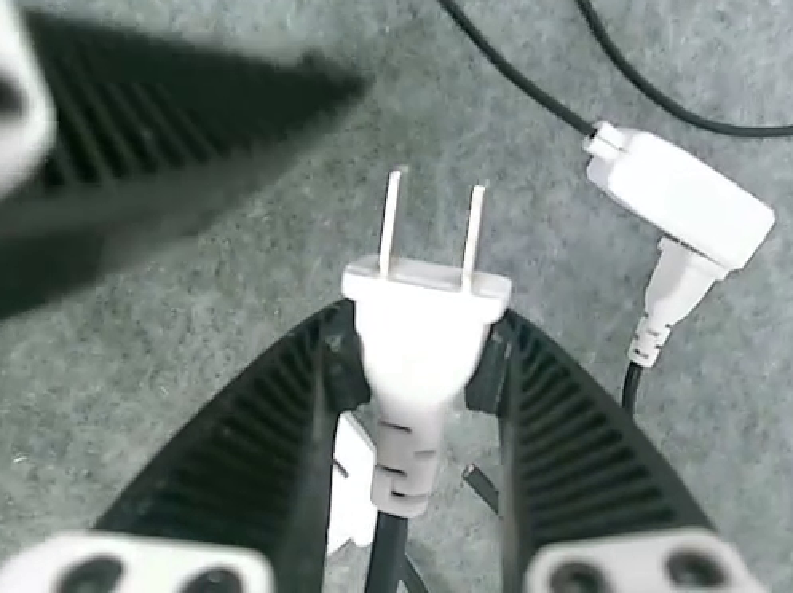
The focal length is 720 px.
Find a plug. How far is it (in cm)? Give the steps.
Location: (426, 314)
Edge pixels: (355, 317), (476, 367)
Apparent size = sqrt((476 - 355)^2 + (367 - 317)^2) = 131 px
Real size: about 2.2 cm
Distance = focal length * real size / apparent size = 720 * 2.2 / 131 = 12.1 cm
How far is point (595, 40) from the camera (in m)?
0.22
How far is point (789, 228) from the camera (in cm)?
24.2
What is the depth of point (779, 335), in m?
0.24
